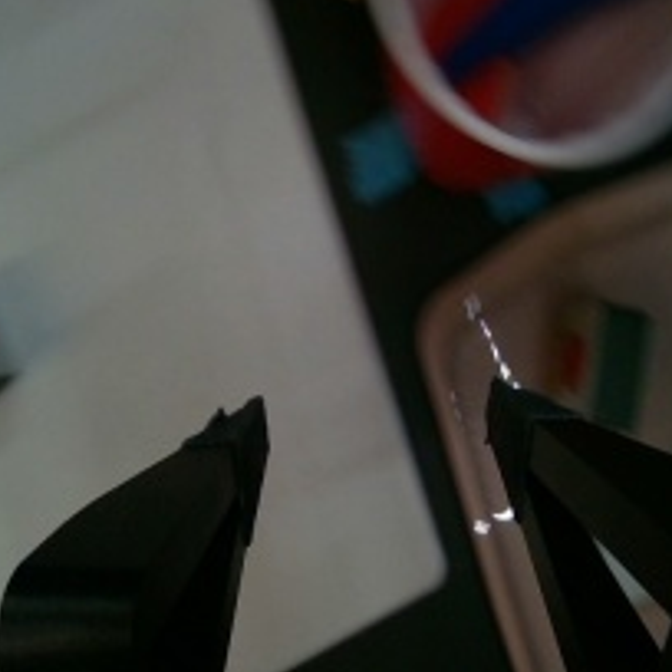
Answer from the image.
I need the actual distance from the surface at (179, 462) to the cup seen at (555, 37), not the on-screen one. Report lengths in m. About 0.171 m, straight-line.
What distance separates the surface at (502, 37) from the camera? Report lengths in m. 0.194 m from the camera.
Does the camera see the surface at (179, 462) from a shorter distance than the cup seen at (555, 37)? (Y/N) Y
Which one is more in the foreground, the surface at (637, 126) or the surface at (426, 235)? The surface at (637, 126) is closer.
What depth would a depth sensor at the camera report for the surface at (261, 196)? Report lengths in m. Around 0.240 m.
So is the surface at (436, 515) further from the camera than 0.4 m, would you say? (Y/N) N
